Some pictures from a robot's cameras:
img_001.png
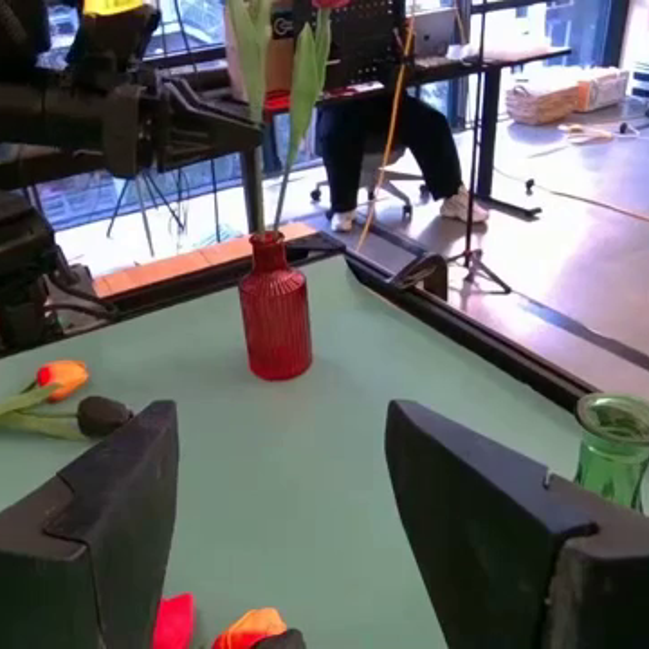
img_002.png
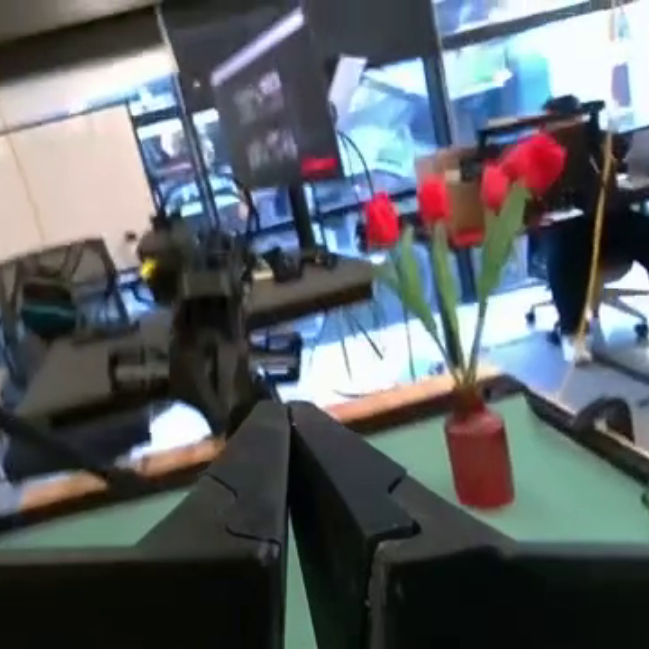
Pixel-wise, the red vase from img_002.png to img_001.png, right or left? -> left
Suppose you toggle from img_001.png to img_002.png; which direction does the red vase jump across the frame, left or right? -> right
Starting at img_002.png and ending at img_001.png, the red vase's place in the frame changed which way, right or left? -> left
